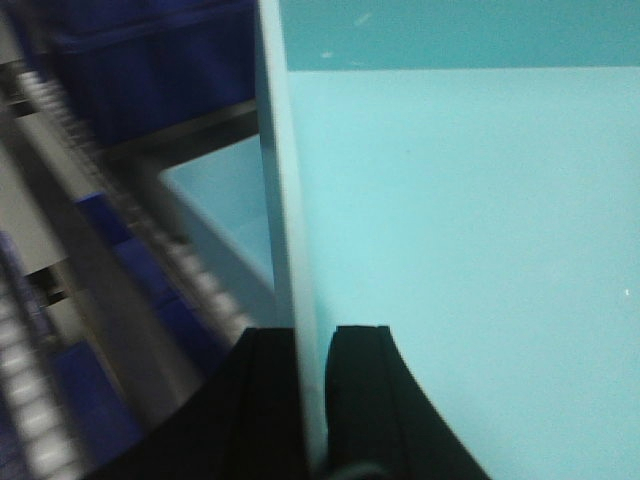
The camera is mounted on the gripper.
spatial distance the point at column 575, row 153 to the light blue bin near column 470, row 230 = 7 centimeters
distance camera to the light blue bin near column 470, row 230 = 21 centimeters
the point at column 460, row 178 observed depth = 22 centimeters
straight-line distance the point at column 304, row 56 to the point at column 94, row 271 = 36 centimeters
